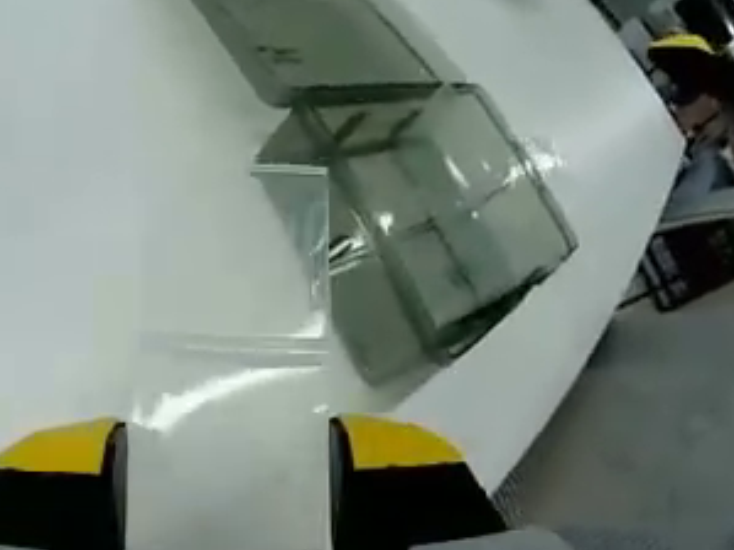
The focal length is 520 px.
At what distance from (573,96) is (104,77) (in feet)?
2.020

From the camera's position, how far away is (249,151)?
221mm

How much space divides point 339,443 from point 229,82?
194 mm

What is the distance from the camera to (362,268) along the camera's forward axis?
0.192 meters

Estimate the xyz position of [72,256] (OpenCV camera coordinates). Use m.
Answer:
(-0.096, -0.004, 0.151)

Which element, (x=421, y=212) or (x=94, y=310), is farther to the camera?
(x=421, y=212)

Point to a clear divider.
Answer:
(234, 384)

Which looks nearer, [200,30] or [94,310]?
[94,310]

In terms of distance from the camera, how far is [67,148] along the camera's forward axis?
163 millimetres

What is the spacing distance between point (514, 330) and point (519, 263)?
40 millimetres

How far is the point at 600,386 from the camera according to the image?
340 mm

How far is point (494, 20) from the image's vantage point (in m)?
0.567

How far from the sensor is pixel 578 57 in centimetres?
81.0

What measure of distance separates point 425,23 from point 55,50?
1.100 feet

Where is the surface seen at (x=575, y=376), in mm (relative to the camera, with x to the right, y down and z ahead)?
(145, 71, 330)

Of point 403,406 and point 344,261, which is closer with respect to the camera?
point 344,261

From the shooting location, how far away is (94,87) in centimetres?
18.0

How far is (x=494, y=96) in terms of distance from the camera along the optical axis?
0.437 metres
